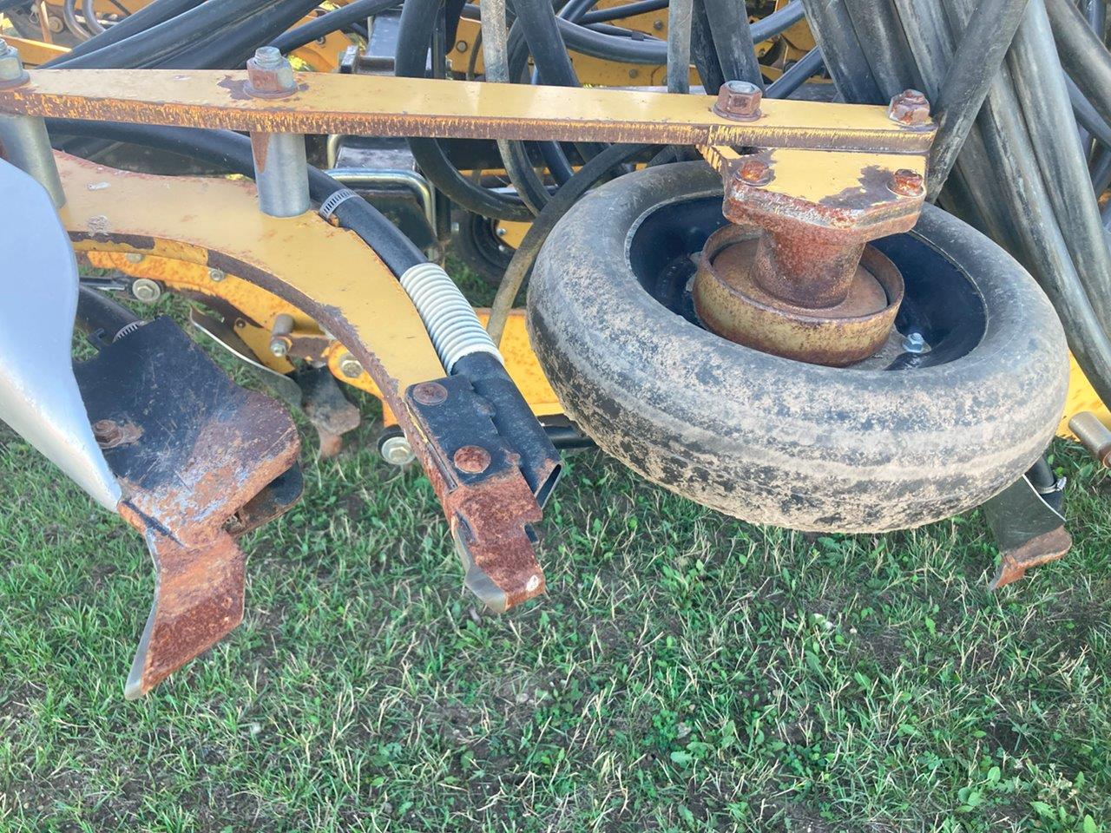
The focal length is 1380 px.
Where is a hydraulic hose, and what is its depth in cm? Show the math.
Position in the image: (544, 229)
Opposite edges: (487, 329), (614, 145)
Apparent size = sqrt((614 - 487)^2 + (329 - 145)^2) = 224 px
Real size ≈ 26.2 cm
Distance from the camera = focal length * real size / apparent size = 1380 * 26.2 / 224 = 161.4 cm
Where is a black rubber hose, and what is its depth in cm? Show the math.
Position in the image: (243, 162)
Opposite edges: (47, 119), (424, 256)
Apparent size = sqrt((424 - 47)^2 + (256 - 119)^2) = 401 px
Real size ≈ 46.4 cm
Distance from the camera = focal length * real size / apparent size = 1380 * 46.4 / 401 = 159.7 cm
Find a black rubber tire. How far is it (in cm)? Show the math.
Position in the image: (785, 403)
Opposite edges: (528, 322), (1048, 437)
Apparent size = sqrt((1048 - 528)^2 + (437 - 322)^2) = 533 px
Real size ≈ 49.2 cm
Distance from the camera = focal length * real size / apparent size = 1380 * 49.2 / 533 = 127.4 cm
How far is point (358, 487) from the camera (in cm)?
202.4
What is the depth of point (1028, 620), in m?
1.849
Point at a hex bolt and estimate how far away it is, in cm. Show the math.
Position in the image: (278, 147)
Opposite edges: (266, 47), (286, 215)
Apparent size = sqrt((286 - 266)^2 + (215 - 47)^2) = 169 px
Real size ≈ 18.2 cm
Distance from the camera = focal length * real size / apparent size = 1380 * 18.2 / 169 = 148.6 cm
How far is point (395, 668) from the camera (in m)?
1.761
